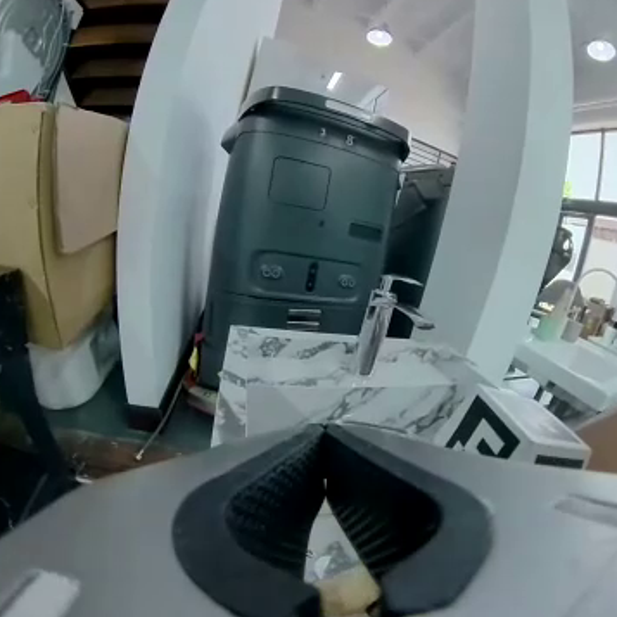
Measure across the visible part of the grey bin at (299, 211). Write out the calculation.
True span ~ 51.7 cm
Edge pixels: (215, 233), (386, 251)
Span in the image = sqrt((386 - 215)**2 + (251 - 233)**2) = 172 px
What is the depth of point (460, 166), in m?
0.658
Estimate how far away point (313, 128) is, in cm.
62.3
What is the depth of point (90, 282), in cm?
46.1
